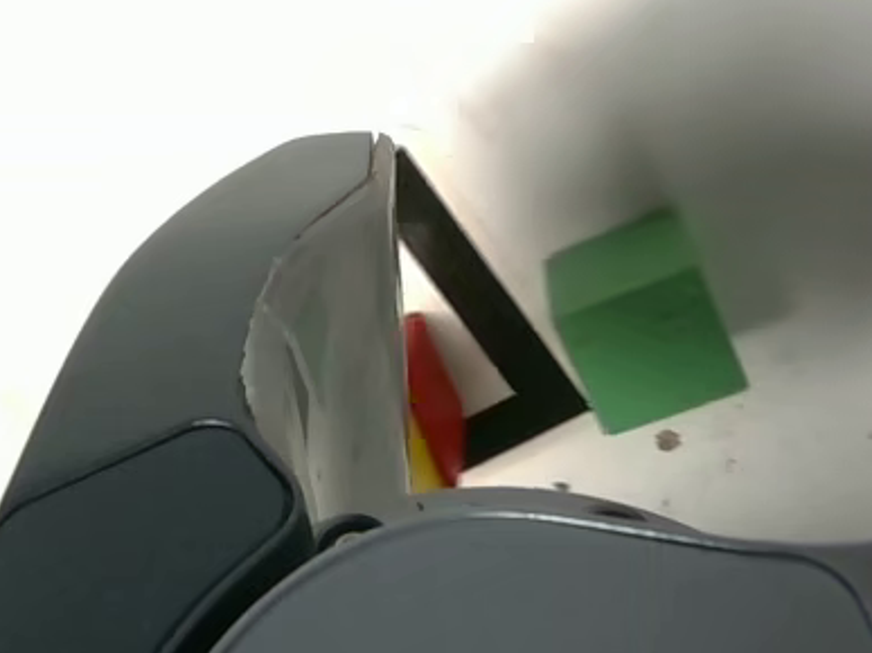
> Viewed from the camera, which direction does the red cube @ (436, 386) move if it trades places with the green cube @ (643, 318): right or left?
Right.
> Suppose the red cube @ (436, 386) stays put and the green cube @ (643, 318) gets nudged toward it. Seen from the camera, does the green cube @ (643, 318) slide right or left?
Left.
